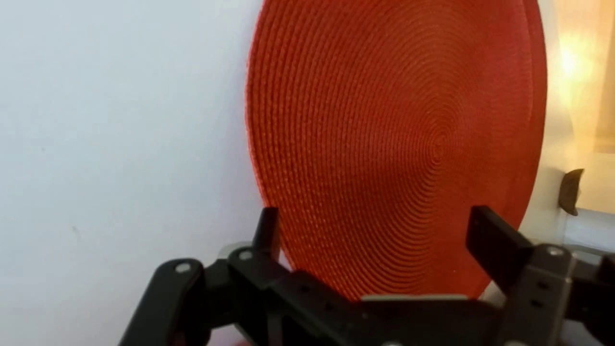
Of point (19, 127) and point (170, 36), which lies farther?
point (170, 36)

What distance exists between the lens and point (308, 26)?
0.631 ft

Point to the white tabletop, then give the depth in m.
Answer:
(120, 119), 0.145 m

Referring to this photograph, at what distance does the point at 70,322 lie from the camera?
0.14 m

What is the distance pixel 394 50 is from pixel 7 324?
24.6 centimetres

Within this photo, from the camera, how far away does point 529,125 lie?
415 millimetres

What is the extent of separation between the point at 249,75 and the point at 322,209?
9.1 cm

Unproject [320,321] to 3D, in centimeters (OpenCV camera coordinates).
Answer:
(0.2, 3.3, 8.0)

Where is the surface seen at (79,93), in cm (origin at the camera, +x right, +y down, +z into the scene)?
(-8.7, -3.1, 13.4)

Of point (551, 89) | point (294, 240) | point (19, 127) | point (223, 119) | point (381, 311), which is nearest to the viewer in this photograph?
point (381, 311)

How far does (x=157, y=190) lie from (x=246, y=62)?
75 mm

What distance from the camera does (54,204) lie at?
0.14 metres

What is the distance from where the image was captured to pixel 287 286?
0.09 m

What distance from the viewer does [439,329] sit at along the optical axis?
0.279ft

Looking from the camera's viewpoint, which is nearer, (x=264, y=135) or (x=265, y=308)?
(x=265, y=308)

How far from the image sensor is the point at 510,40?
34.6 centimetres

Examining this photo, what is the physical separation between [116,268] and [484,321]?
14.2cm

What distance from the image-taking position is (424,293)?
0.32m
